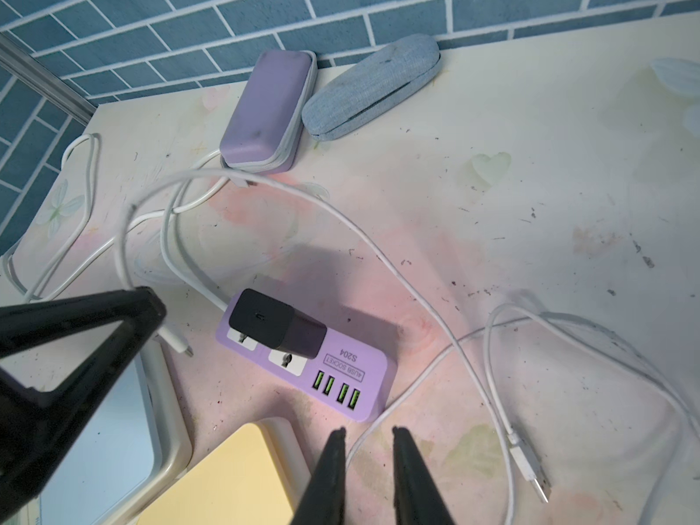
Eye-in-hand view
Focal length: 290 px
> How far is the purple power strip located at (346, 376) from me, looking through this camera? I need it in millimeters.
217 mm
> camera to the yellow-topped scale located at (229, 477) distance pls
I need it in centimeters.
21.5 cm
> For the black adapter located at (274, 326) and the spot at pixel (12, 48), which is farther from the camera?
the spot at pixel (12, 48)
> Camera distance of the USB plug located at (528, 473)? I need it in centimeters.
17.7 cm
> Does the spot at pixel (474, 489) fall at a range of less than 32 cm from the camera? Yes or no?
yes
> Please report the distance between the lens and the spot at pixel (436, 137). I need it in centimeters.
30.7 cm
